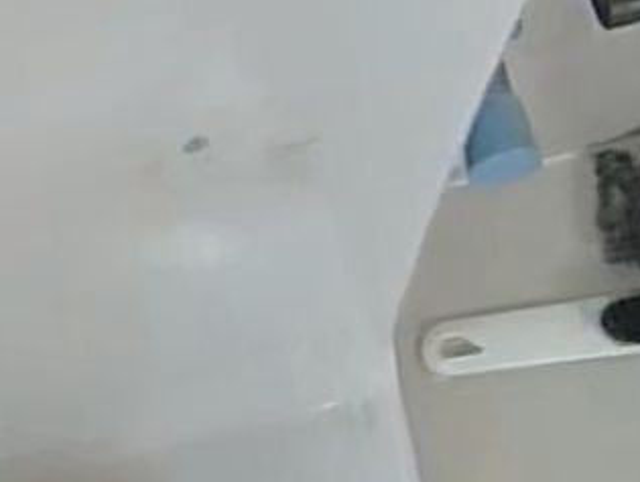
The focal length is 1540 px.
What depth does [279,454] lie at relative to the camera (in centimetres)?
47.9

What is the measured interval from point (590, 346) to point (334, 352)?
0.427m

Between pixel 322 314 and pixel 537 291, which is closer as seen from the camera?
pixel 322 314

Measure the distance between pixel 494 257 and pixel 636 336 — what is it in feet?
0.310

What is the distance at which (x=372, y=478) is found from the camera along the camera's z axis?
1.599 feet

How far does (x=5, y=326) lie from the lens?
462mm

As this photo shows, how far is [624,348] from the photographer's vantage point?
87.6cm

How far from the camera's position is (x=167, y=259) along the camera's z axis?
464mm

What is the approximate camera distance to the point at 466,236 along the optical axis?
3.006 feet

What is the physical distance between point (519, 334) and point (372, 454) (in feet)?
1.369

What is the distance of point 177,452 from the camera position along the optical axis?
1.548 ft

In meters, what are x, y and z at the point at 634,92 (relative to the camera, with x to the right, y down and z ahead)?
(0.180, -0.085, 0.895)

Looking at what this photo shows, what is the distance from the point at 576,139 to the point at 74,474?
20.13 inches

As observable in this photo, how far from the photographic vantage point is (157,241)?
463 mm

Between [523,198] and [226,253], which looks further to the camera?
[523,198]

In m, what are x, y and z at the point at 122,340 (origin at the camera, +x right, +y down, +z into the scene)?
(-0.060, 0.030, 0.468)

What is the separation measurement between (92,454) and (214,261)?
0.071 meters

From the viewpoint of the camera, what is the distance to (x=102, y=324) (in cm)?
46.7

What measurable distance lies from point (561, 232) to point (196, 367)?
0.470 meters

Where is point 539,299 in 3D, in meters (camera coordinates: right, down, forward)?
(0.127, 0.034, 0.896)
